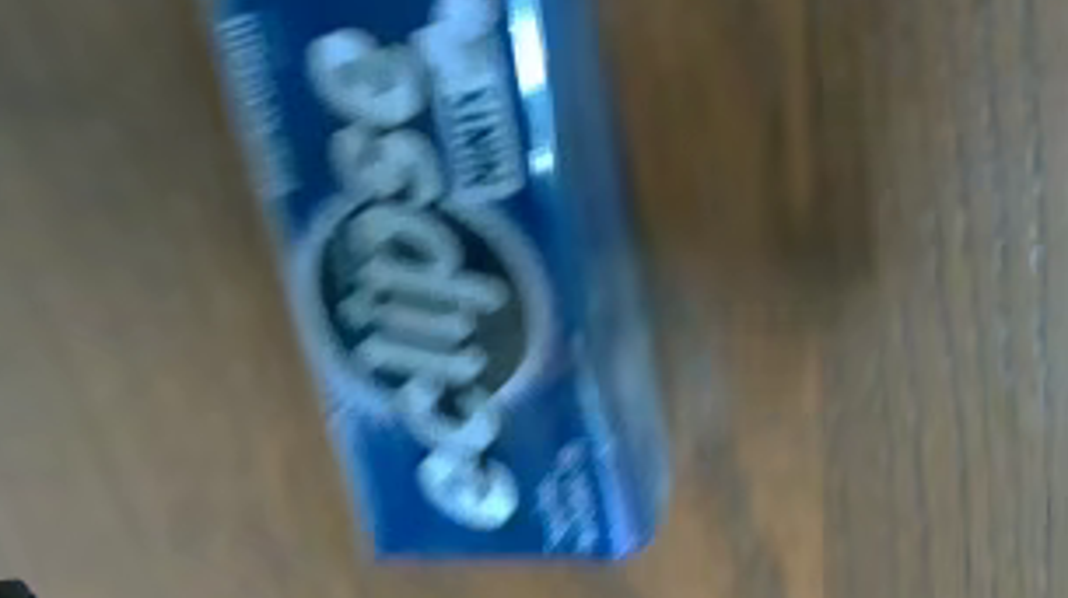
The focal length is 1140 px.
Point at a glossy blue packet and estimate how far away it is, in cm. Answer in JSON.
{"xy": [400, 36], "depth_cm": 11.8}
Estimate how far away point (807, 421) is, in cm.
14.8
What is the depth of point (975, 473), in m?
0.145
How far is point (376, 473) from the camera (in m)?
0.141
